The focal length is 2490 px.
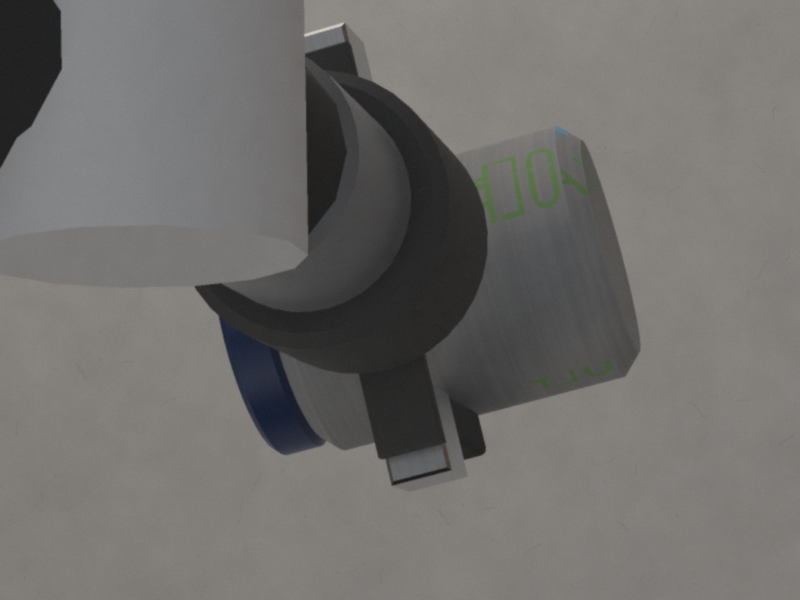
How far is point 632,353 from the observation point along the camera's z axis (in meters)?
0.731

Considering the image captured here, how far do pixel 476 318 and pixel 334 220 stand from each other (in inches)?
6.91

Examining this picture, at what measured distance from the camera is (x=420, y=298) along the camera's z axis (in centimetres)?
60.4

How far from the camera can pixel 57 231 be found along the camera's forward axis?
44.5 cm

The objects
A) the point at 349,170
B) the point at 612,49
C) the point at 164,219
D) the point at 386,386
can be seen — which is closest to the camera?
the point at 164,219

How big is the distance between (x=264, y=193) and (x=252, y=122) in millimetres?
13

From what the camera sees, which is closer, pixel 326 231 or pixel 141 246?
pixel 141 246

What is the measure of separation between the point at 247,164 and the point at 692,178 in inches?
50.59

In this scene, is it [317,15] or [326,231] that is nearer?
[326,231]

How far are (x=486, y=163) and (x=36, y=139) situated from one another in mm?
292

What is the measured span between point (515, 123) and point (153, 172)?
4.223ft

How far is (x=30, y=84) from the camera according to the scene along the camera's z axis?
0.447m

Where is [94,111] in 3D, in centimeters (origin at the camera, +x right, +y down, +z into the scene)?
(-5.5, -3.4, 44.4)

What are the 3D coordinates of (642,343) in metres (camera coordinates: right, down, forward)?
(0.165, 0.030, 1.694)

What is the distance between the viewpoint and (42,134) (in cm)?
44.8

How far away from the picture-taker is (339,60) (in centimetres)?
67.2

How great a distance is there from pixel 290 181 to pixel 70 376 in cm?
124.4

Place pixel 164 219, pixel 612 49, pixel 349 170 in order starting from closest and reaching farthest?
pixel 164 219, pixel 349 170, pixel 612 49

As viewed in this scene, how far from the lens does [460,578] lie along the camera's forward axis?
1.666 m

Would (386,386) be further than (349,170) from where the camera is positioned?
Yes

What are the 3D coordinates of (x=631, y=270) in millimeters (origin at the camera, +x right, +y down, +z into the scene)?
(159, -20, 1703)

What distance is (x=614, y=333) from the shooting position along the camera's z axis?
0.716 m

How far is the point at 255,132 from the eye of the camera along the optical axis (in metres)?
0.454
